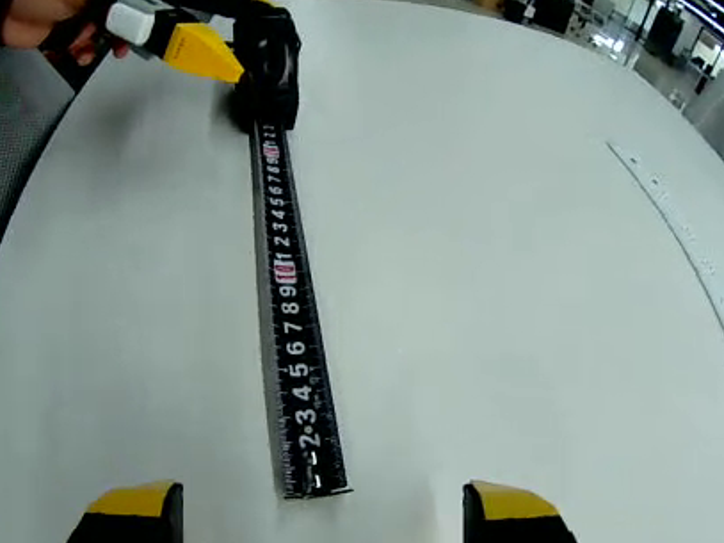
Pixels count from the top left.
Where along the depth axis is point <618, 465>, counting from the camera, in centimeters? Reply in plain English.
Answer:
From the viewpoint of this photo, point <618, 465> is 15.4 cm away.
Which object lies further away from the lens, point <344, 287> or point <410, 429>? Reply in plain English.
Answer:
Ranking point <344, 287> and point <410, 429> by depth, the farther comes out as point <344, 287>.
Give me the range from the camera to point <148, 330>. (in centimeters) Reply in plain English.
Answer:
In camera coordinates, point <148, 330> has a depth of 16.1 cm.
Distance to point <89, 367> exceeds distance to point <271, 533> by how much, in centimeters? Reply in plain English.
Answer:
Relative to the camera, point <89, 367> is deeper than point <271, 533> by 2.4 cm.
